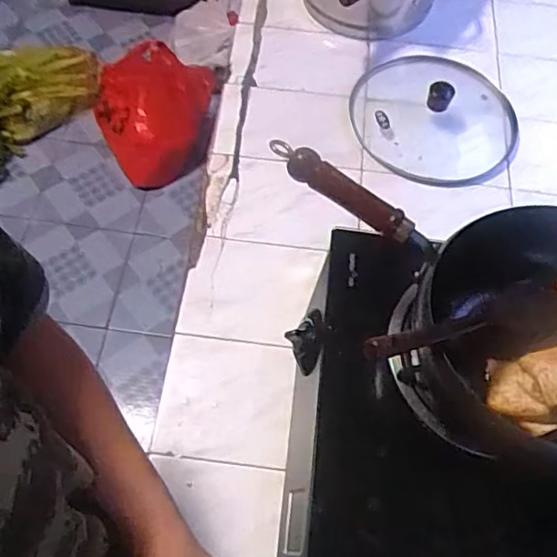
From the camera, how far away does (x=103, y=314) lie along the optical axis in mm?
1512

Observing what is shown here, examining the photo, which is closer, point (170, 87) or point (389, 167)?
point (389, 167)

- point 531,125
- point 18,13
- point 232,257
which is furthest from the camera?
point 18,13

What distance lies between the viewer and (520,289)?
0.663 metres

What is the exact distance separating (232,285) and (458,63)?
1.766 ft

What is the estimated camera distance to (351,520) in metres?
0.580

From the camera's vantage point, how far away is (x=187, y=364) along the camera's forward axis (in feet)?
2.381

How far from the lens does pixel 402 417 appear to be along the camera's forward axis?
61.8cm

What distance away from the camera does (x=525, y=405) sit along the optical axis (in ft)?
1.935

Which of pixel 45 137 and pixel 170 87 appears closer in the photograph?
pixel 170 87

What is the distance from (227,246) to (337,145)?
0.782ft

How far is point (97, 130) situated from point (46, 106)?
17.6 cm

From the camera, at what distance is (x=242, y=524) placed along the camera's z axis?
0.640 metres

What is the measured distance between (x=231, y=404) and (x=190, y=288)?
0.532 feet

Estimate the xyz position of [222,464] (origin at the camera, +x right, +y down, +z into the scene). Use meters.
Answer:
(-0.063, 0.211, 0.671)

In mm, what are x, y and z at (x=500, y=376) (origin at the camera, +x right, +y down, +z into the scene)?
(233, 103, 622)

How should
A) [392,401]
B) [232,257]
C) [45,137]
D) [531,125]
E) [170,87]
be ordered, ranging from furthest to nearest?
[45,137]
[170,87]
[531,125]
[232,257]
[392,401]

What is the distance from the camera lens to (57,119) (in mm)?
1727

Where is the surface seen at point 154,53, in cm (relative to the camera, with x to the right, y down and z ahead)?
(-32.2, -58.5, 153.4)

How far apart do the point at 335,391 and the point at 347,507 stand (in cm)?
12.0

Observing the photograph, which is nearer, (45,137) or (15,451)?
(15,451)

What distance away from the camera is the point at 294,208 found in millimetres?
835

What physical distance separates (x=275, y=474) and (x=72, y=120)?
138.9cm
